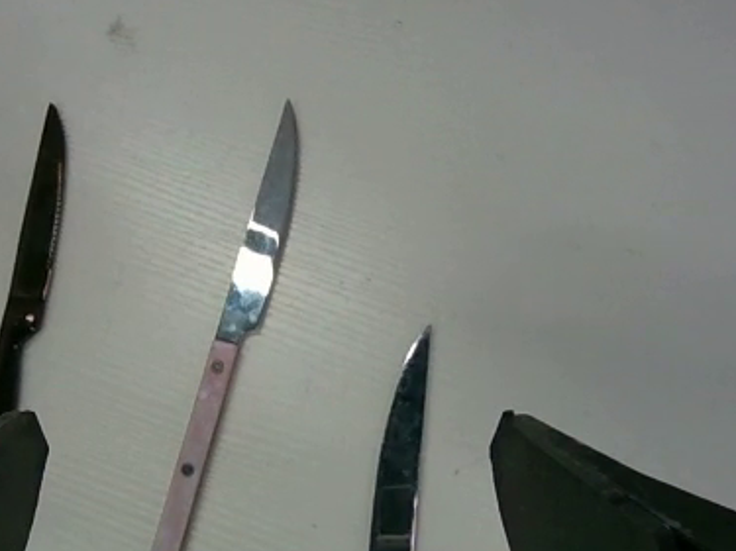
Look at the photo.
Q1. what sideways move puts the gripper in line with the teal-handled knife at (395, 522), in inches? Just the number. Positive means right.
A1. +2.1

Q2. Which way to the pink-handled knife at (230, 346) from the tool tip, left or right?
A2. left

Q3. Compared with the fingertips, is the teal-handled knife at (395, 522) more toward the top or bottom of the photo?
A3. bottom

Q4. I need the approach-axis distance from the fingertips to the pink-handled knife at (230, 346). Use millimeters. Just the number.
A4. 134

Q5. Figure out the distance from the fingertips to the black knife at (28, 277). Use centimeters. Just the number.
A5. 24.8

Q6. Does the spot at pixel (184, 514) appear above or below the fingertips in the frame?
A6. below

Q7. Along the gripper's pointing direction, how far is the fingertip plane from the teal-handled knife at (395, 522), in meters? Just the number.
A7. 0.063

